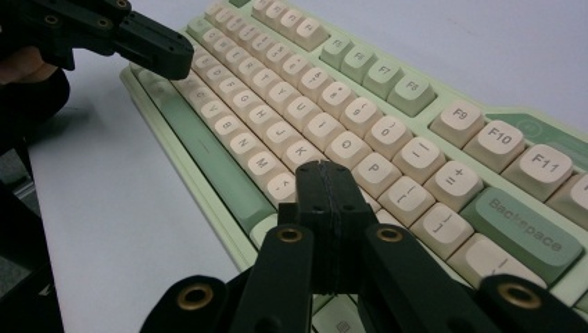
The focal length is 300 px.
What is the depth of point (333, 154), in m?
0.153
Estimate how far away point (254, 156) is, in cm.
16.2
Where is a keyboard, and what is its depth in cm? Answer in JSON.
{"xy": [293, 96], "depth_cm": 17.9}
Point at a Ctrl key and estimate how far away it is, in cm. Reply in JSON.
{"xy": [336, 319], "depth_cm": 11.3}
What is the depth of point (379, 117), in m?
0.156
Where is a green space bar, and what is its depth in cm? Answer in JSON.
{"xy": [250, 207], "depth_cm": 14.8}
